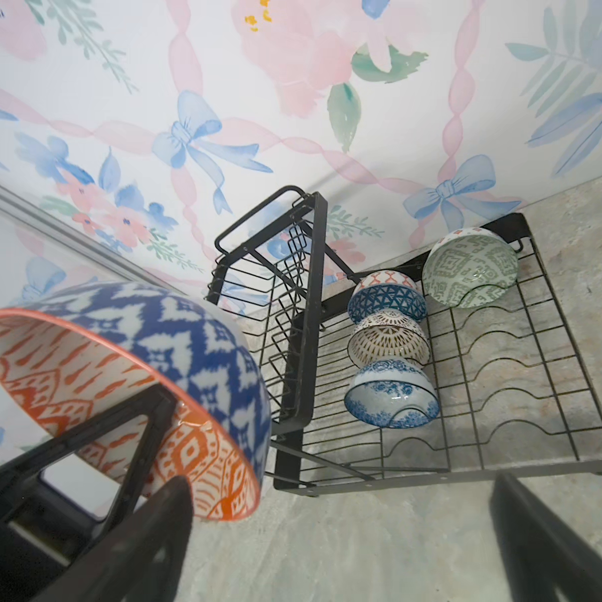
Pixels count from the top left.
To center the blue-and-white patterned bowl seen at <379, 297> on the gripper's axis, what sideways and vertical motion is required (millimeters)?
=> Right by 56 mm; down by 118 mm
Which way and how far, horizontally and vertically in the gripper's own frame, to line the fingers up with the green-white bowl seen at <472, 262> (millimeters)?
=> Right by 193 mm; down by 82 mm
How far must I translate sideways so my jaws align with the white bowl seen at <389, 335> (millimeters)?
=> Right by 66 mm
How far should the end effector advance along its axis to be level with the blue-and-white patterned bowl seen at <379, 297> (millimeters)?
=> 358 mm
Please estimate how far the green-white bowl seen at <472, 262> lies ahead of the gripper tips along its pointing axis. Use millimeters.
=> 390 mm
